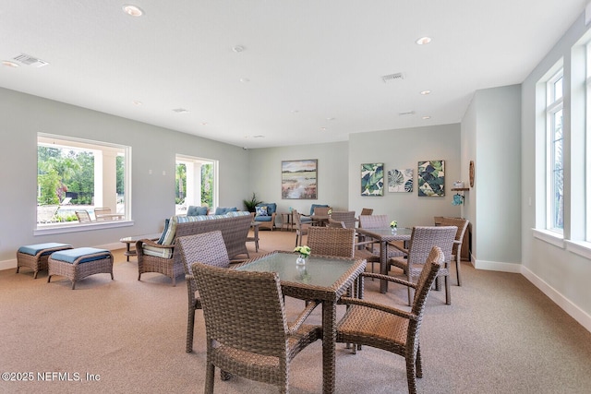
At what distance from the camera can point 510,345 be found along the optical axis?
245 centimetres

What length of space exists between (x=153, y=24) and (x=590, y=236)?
189 inches

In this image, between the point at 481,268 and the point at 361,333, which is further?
the point at 481,268

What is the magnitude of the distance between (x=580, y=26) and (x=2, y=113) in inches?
301

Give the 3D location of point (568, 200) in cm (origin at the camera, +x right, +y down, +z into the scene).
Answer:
(281, 4, 311)

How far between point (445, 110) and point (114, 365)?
6.56m

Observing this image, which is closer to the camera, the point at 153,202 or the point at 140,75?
the point at 140,75

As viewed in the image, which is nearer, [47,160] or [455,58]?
[455,58]

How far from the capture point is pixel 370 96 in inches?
204

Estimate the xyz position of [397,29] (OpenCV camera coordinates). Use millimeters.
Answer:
(1036, -1706, 3066)

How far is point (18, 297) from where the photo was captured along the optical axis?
354 cm

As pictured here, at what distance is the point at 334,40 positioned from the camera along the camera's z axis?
3.28 m

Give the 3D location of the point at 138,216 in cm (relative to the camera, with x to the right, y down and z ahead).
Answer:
(-362, 45, 694)

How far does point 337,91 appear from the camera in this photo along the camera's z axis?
194 inches

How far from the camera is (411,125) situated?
744 cm

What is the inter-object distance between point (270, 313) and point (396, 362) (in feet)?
4.65

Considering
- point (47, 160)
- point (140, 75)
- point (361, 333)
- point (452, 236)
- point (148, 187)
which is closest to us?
point (361, 333)

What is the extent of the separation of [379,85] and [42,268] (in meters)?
5.74

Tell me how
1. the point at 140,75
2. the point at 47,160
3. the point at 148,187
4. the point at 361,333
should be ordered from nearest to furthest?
the point at 361,333, the point at 140,75, the point at 47,160, the point at 148,187

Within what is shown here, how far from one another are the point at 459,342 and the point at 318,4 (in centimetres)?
313

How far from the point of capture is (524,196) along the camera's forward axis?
4430mm

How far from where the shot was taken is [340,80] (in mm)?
4453

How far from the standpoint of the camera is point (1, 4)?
2654 millimetres
